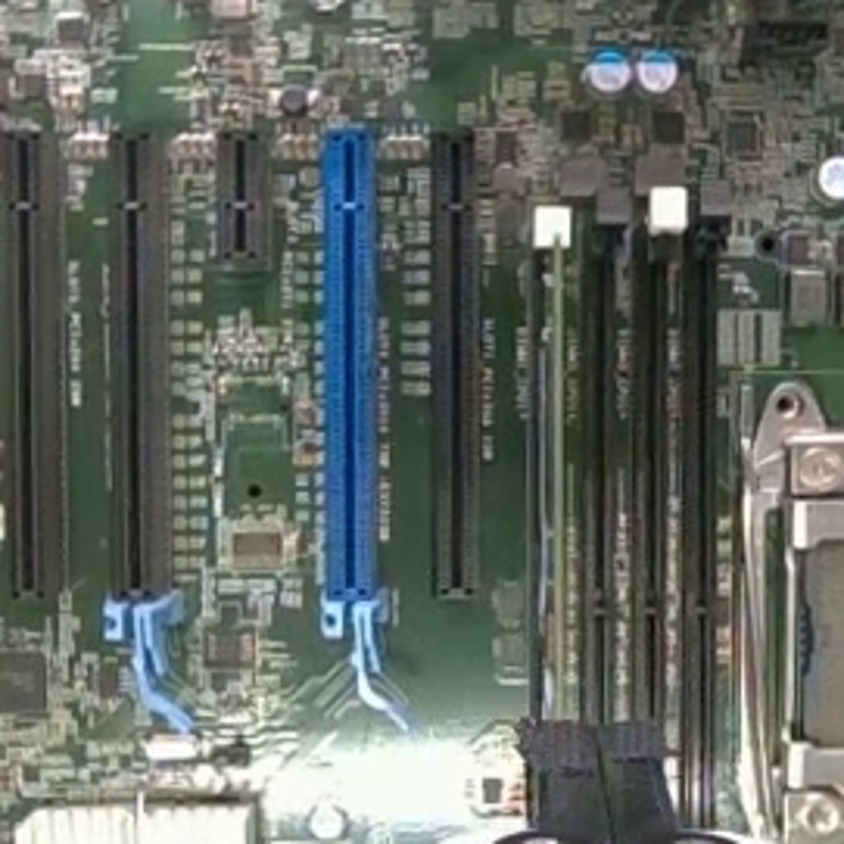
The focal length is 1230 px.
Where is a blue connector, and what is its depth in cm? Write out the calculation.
Pixel: (353, 599)
Opposite edges: (353, 129), (353, 633)
Apparent span = 633 - 129 = 504 px
True span ≈ 9.7 cm
Depth = focal length × true span / apparent span = 1230 × 9.7 / 504 = 23.7 cm
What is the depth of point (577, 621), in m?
0.25
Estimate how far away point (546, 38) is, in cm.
24.4
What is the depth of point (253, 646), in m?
0.24
